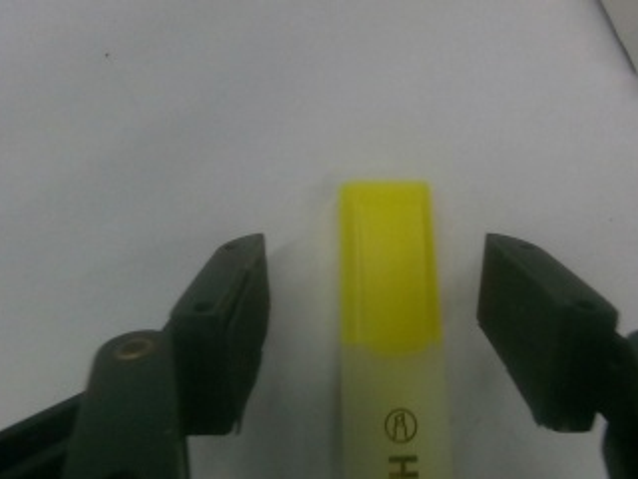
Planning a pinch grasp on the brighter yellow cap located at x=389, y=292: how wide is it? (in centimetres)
2.2 centimetres
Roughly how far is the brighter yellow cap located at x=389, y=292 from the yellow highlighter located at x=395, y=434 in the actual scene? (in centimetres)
3.1 centimetres
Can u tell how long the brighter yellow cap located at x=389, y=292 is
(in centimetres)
4.1 centimetres
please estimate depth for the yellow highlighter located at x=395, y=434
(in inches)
3.7 inches
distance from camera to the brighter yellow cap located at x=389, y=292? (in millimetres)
102 millimetres
